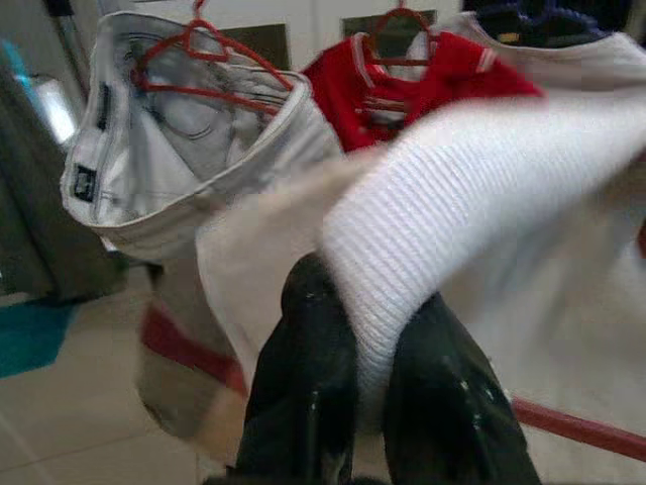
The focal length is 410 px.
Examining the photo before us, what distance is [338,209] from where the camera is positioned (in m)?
0.067

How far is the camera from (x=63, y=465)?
88.7cm

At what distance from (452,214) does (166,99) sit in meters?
0.541

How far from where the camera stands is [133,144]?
0.490 meters

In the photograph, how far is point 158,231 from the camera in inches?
14.49

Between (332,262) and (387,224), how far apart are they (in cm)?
1.0

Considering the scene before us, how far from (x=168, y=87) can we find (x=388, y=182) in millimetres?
525

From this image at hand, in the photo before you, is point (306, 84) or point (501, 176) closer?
point (501, 176)

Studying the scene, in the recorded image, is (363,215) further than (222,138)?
No

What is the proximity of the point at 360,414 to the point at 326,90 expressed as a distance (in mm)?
527

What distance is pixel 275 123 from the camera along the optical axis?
0.369 m

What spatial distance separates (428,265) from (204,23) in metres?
0.466

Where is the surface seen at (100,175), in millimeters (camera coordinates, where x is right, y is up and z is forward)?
(-231, 71, 422)

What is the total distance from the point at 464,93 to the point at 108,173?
398mm

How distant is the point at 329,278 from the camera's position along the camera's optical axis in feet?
0.217

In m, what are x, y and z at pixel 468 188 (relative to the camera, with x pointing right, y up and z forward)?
(0.024, 0.009, 0.068)

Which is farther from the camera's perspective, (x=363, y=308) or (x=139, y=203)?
(x=139, y=203)

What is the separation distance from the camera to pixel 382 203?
0.065m

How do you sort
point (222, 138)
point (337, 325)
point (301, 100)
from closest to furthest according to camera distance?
point (337, 325), point (301, 100), point (222, 138)

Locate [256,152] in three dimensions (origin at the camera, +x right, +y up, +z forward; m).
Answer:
(-0.060, 0.081, 0.362)

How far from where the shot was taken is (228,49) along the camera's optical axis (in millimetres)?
439

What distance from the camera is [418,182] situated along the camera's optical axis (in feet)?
0.214

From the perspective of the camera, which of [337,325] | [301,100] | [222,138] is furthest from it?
[222,138]
